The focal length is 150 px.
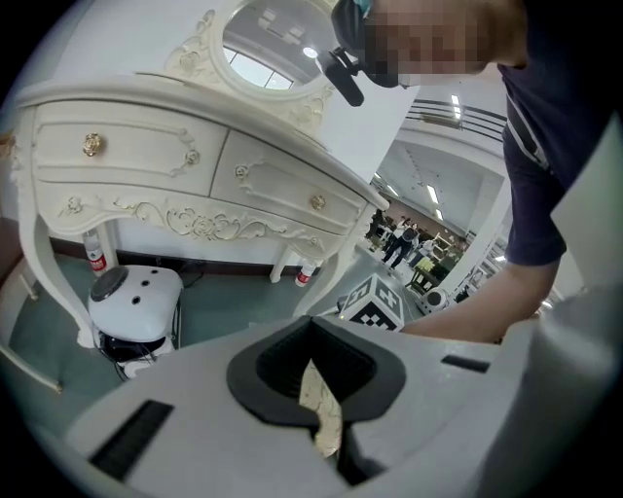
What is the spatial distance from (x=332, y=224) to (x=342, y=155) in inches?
22.17

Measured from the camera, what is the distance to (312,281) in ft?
3.805

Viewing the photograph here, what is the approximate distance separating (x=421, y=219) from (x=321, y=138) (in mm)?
6224

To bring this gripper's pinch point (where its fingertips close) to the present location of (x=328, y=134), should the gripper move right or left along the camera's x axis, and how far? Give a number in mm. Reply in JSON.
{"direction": "right", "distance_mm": 77}

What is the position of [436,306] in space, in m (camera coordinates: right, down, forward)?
(1.595, 0.780, 1.444)

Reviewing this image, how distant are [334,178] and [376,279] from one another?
21.1 cm

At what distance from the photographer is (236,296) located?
0.724 metres

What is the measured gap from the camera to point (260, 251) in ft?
2.770

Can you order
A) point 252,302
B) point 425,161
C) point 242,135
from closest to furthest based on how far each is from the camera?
1. point 242,135
2. point 252,302
3. point 425,161

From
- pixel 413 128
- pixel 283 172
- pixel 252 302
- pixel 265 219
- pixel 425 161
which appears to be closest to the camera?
pixel 283 172

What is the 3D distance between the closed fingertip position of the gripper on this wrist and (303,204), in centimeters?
23.5

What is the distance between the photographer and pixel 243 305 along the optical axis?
70.2 centimetres

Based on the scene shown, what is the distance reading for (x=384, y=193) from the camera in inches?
203.68

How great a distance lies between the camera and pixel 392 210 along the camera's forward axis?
17.695 feet

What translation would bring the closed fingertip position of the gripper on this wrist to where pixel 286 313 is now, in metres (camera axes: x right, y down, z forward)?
(-0.146, 0.340, 0.685)

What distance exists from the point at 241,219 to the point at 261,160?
0.111 meters

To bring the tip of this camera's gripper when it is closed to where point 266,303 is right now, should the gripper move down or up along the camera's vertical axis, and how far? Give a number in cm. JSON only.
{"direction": "down", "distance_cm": 28.0}

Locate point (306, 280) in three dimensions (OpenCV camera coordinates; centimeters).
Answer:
(-3.2, 25.0, 102.5)

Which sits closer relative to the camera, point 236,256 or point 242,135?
point 242,135

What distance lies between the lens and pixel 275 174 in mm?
242

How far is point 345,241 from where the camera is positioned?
0.479 m

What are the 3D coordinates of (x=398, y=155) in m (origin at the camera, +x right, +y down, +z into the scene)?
(2.301, -2.375, 3.151)

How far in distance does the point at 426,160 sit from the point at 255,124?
4029 millimetres

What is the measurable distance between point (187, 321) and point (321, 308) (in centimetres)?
79.1

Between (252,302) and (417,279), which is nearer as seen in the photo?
(252,302)

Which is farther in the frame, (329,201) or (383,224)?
(383,224)

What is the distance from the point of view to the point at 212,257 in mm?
705
